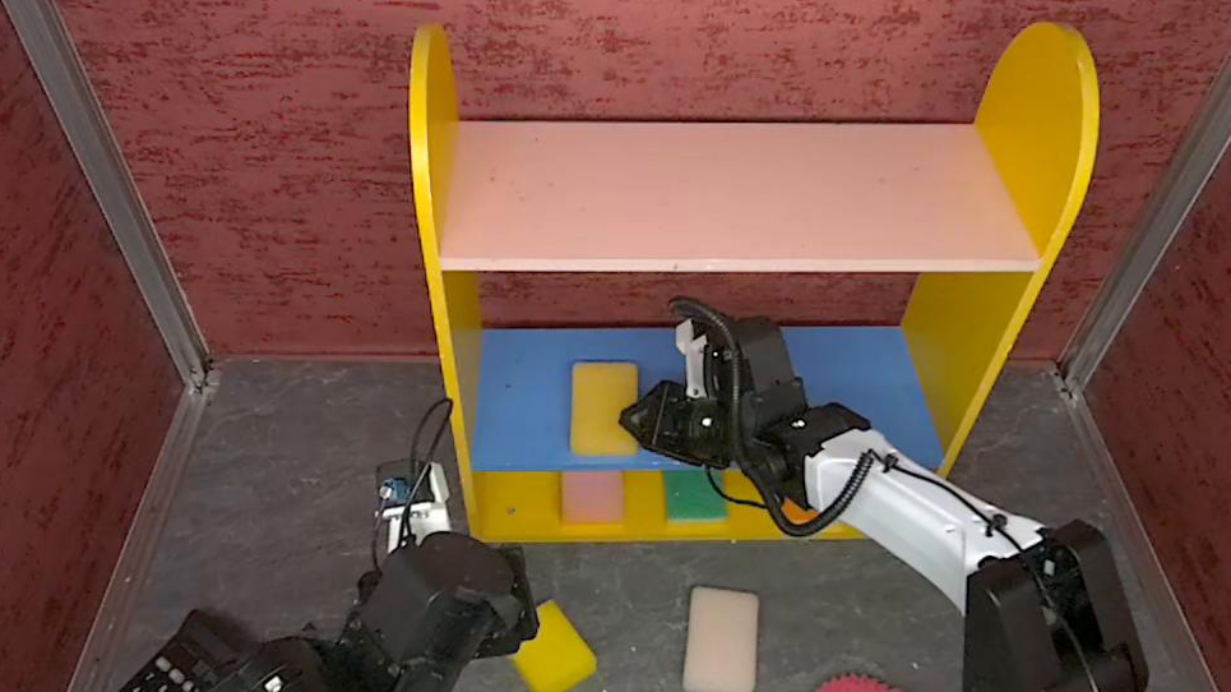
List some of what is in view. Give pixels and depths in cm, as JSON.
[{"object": "black calculator", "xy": [188, 654], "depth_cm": 93.9}, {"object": "beige white sponge", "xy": [722, 639], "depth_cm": 95.8}]
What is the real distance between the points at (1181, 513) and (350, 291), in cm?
103.8
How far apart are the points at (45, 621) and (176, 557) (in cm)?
14.5
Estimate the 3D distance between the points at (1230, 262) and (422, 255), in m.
0.856
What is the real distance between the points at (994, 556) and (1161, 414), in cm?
70.4
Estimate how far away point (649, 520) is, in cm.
105.6
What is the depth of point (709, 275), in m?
1.157
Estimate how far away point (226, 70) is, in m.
0.956
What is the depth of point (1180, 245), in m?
1.077
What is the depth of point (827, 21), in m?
0.909
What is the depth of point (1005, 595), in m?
0.536
